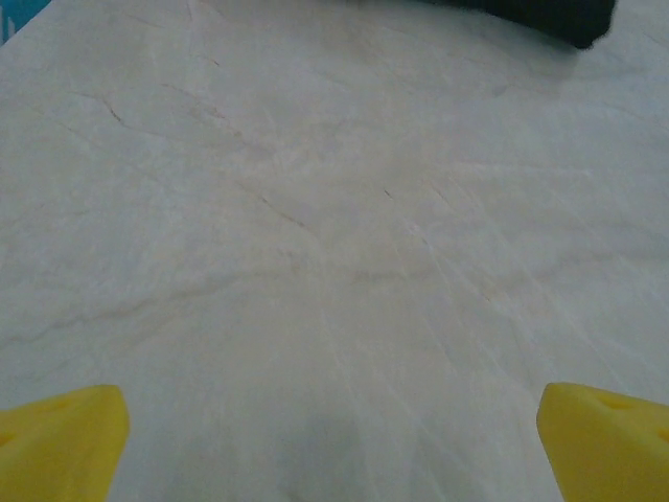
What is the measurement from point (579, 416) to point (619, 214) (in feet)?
0.450

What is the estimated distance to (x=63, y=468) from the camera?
7.3 centimetres

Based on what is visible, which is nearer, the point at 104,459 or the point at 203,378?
the point at 104,459

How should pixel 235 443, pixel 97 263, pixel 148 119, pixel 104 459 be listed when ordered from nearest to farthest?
1. pixel 104 459
2. pixel 235 443
3. pixel 97 263
4. pixel 148 119

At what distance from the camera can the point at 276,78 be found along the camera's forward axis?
0.696 ft

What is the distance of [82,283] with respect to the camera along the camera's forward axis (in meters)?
0.163

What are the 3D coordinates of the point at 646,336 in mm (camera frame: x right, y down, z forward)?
(123, 32, 156)

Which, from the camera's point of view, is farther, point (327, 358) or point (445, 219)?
point (445, 219)

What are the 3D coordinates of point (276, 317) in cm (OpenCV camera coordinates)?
(-2.0, 2.5, 15.8)

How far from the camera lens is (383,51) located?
0.729 ft

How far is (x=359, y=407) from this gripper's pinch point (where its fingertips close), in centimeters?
5.6

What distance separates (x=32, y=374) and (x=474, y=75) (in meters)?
0.240

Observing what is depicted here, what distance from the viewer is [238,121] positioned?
0.200 m

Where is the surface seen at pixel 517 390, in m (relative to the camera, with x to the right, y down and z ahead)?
(0.068, 0.050, 0.147)

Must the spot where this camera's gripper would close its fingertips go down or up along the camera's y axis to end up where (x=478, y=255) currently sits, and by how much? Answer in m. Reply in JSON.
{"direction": "up", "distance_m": 0.034}

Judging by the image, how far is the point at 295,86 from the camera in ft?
0.690

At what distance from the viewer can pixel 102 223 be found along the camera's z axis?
0.175 meters

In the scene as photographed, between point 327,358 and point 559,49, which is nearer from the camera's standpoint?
point 327,358

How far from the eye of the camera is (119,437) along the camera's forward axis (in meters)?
0.092

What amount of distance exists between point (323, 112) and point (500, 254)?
10.7 cm

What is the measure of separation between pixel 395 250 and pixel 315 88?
98 millimetres

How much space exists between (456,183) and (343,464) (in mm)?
125

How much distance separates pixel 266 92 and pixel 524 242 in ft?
0.468

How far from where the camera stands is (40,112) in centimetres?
20.1

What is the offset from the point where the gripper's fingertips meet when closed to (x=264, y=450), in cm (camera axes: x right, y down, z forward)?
(-2.2, 3.2, 4.5)

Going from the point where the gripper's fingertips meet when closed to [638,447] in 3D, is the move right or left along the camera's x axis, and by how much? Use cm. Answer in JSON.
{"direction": "right", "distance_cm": 4.9}

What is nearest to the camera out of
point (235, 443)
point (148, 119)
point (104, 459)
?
point (104, 459)
